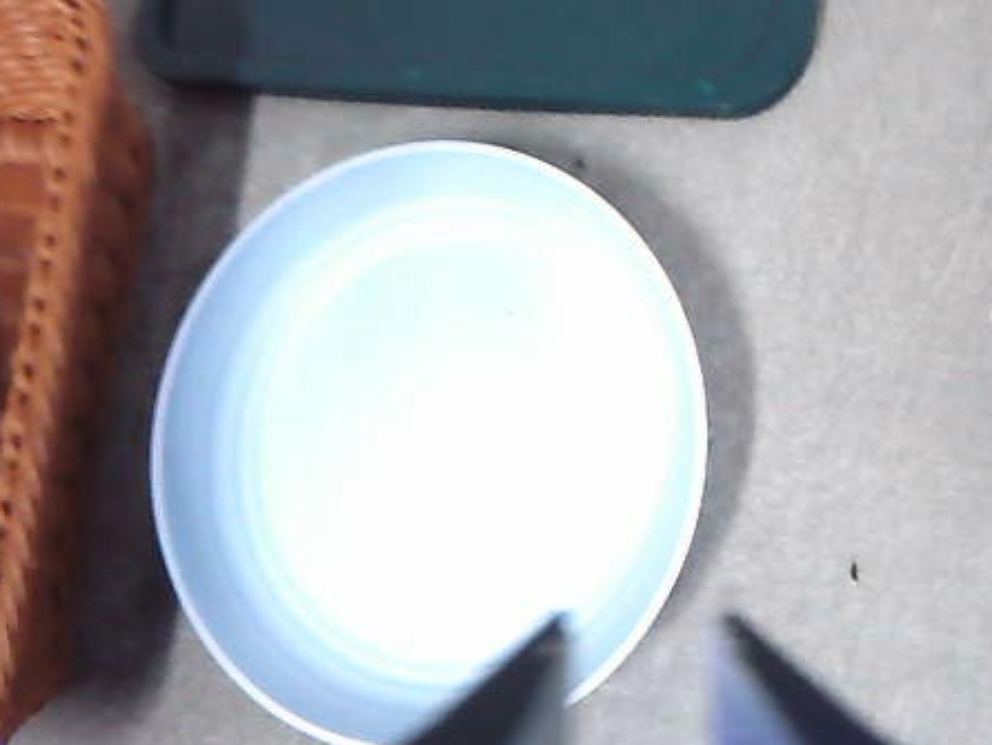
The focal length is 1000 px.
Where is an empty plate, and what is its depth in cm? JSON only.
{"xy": [428, 432], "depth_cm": 35.0}
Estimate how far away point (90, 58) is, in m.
0.334
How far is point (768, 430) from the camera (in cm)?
31.6
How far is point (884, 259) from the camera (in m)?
0.310
